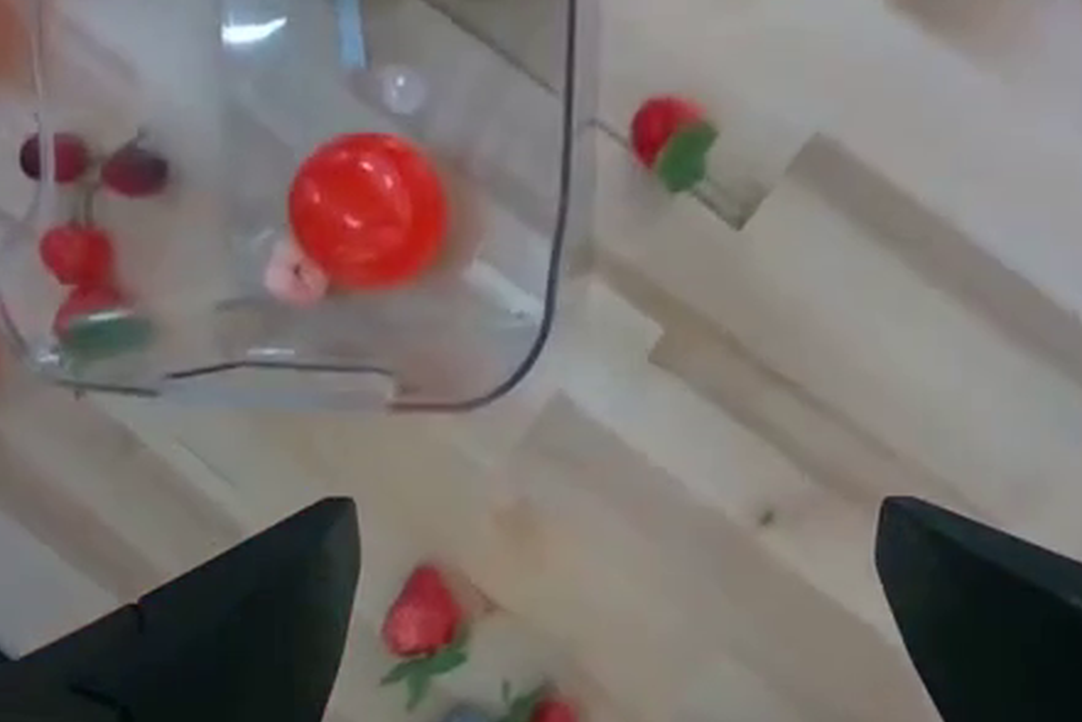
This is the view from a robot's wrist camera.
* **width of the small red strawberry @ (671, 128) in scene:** 3.2 cm
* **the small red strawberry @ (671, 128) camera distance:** 27.4 cm
